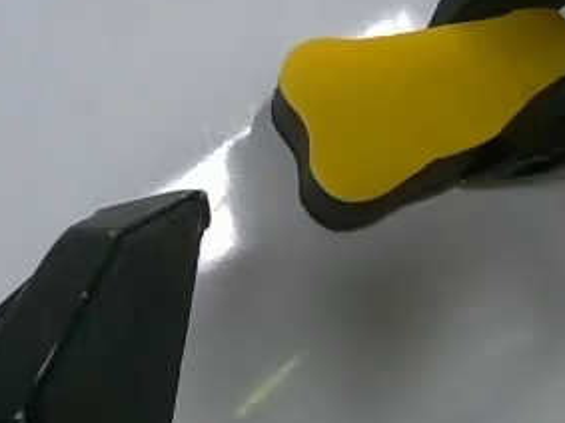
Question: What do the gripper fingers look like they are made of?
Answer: They look like they are made of black plastic.

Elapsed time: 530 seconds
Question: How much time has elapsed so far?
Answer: 530 seconds

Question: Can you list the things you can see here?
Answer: Yellow-topped object, dark gripper fingers, shiny pale surface

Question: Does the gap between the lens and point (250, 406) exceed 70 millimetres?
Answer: Yes.

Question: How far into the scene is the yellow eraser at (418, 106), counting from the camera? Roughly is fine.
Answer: Approx. 147 millimetres.

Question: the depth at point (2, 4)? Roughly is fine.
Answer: Approx. 161 millimetres.

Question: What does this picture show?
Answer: A close-up of a yellow object with dark sides near black gripper fingers, over a glossy grey-white surface.

